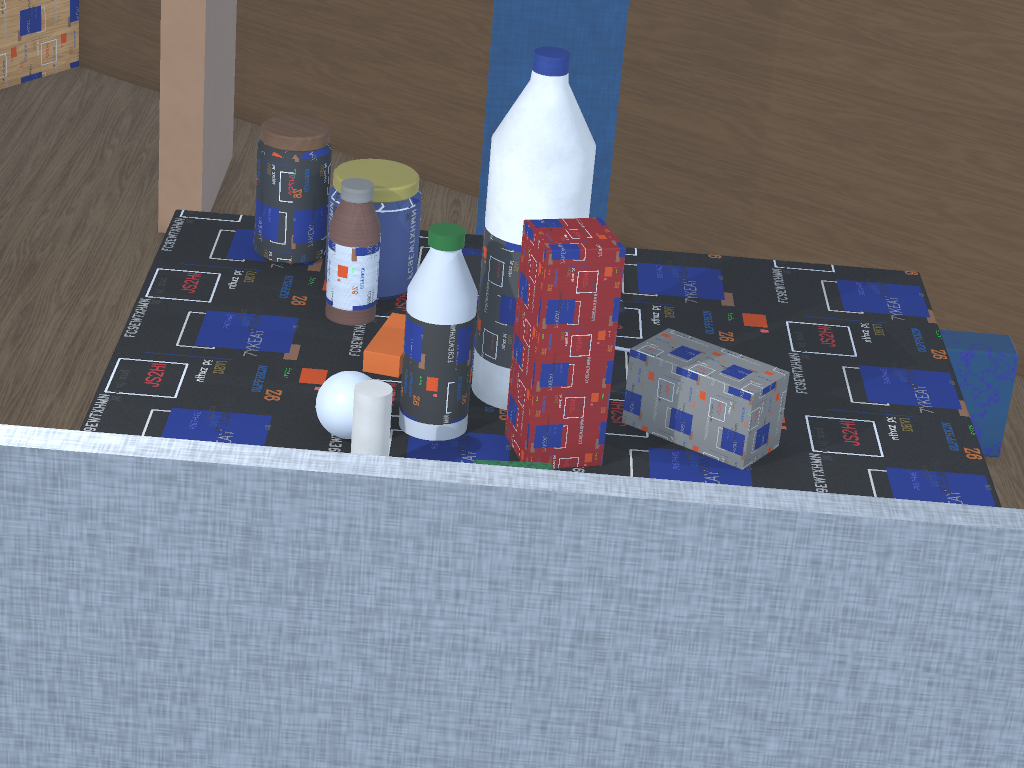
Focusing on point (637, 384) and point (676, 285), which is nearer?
point (637, 384)

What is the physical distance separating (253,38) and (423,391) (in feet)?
11.500

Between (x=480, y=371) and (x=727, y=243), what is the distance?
9.094 ft

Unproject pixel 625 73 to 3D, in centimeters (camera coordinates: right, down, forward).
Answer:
(23.6, -64.6, 468.1)

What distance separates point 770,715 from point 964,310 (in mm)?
3445

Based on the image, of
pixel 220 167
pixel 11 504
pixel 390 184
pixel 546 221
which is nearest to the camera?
pixel 11 504

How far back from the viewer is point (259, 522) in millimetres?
1023

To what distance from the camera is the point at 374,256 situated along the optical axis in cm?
206.3

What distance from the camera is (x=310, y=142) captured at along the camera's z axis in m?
2.140

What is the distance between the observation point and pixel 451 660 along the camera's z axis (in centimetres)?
105.3

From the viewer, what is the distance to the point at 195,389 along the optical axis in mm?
1938

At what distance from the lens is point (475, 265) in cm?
219.9

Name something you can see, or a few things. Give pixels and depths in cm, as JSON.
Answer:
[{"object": "bottle", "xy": [353, 256], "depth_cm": 205.2}]

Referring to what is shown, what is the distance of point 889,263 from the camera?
14.662 ft

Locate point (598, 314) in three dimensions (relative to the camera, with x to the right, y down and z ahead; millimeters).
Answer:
(69, -56, 1806)

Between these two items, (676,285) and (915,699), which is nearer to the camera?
(915,699)

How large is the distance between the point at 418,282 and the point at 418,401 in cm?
10.3

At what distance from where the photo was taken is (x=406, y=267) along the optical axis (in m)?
2.133
